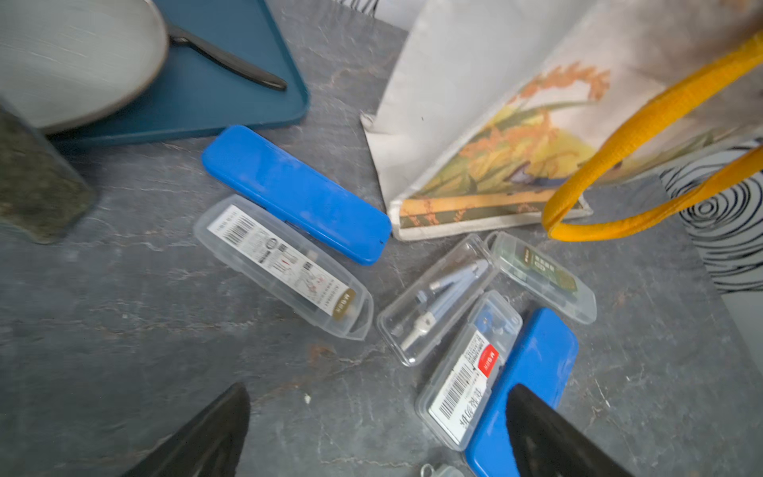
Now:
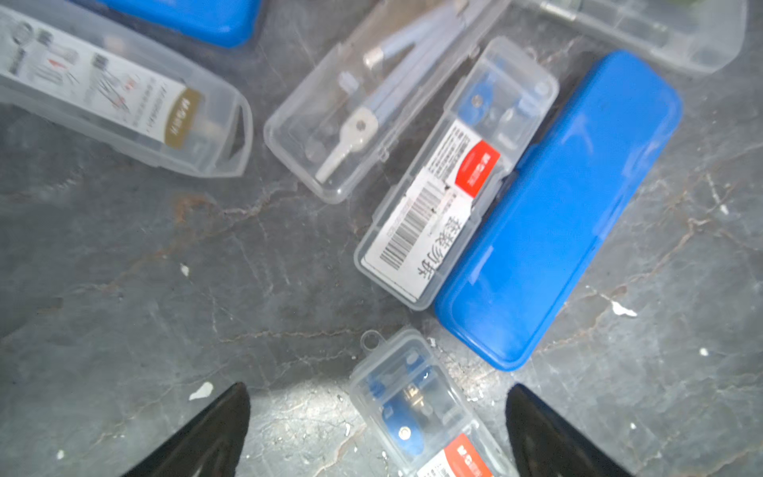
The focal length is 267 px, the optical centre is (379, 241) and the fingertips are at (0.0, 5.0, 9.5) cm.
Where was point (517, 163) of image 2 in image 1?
[507, 360]
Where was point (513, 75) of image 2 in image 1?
[500, 310]
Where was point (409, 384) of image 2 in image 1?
out of view
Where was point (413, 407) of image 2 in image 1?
out of view
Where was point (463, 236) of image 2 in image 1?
[483, 401]
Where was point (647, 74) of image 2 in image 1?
[559, 320]
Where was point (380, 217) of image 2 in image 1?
[438, 381]
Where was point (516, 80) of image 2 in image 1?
[502, 313]
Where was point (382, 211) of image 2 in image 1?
[439, 377]
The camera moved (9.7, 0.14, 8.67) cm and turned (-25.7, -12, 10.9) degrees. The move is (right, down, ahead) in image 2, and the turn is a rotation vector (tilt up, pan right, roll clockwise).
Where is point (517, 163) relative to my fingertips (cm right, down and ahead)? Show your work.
In image 1: (507, 360)
Lens distortion: small
Without the rotation = (507, 360) rotated by (25.7, 12, -10.9) degrees = (582, 208)
Disparity in x = 582 - 517 = 65 px
Pixels from centre = 582 - 379 = 203 px
Depth = (focal length × move right - pixels from centre × move ahead) / disparity = (267 × 9.7 - 203 × 8.67) / 65 = (2589.9 - 1760.01) / 65 = 829.89 / 65 = 12.8 cm
Right of the camera ≈ 6.6 cm
Down from the camera ≈ -3.5 cm
From the fingertips = (right, down, depth) - fingertips = (6.6, -3.5, 12.8) - (0.0, 5.0, 9.5) = (6.6, -8.5, 3.3) cm
Would closing now pinch that exact spot? no
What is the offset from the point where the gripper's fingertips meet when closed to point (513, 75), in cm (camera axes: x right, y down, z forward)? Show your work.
In image 1: (500, 310)
Lens distortion: small, but non-square pixels can throw off triangulation
Depth by eye ≈ 12.8 cm
Right of the camera ≈ 6.4 cm
Down from the camera ≈ -7.4 cm
From the fingertips = (right, down, depth) - fingertips = (6.4, -7.4, 12.8) - (0.0, 5.0, 9.5) = (6.4, -12.4, 3.3) cm
Would closing now pinch that exact spot? no
